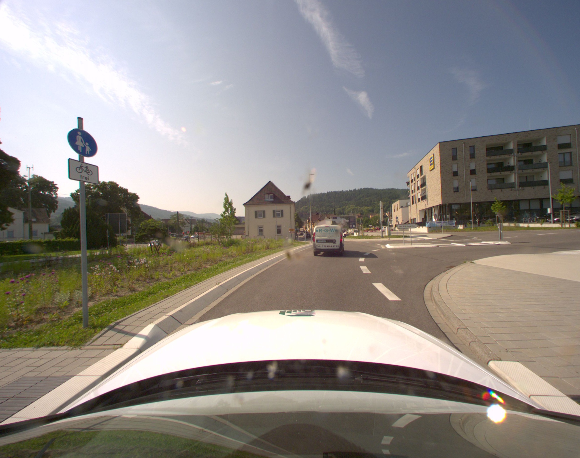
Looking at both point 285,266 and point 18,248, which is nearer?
point 285,266

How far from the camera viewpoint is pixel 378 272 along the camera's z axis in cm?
762

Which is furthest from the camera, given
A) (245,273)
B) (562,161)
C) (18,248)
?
(562,161)

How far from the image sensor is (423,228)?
44.4 m

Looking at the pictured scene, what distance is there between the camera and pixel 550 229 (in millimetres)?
24178

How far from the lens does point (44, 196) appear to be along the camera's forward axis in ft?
226

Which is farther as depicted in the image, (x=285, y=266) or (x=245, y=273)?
(x=285, y=266)

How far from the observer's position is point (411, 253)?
13.9 metres

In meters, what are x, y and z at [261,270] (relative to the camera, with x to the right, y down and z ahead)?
(-1.28, 1.63, 8.41)

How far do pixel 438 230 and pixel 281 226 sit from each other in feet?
103

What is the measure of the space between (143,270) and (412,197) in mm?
69724

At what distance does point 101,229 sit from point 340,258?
4357 cm

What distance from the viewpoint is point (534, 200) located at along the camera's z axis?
40.3 metres

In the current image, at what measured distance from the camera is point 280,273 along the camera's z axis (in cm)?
769

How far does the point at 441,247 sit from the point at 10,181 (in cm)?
4569

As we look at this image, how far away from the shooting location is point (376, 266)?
28.9ft

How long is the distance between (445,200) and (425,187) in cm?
1093

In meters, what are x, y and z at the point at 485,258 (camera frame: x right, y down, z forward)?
(8.52, 1.34, 9.67)

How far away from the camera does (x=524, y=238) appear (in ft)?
65.1

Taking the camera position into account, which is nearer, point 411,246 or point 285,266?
point 285,266

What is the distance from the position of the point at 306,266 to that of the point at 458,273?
504 centimetres

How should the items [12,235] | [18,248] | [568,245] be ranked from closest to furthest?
[568,245]
[18,248]
[12,235]

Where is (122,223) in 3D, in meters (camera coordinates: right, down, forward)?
(-34.32, -0.72, 43.53)
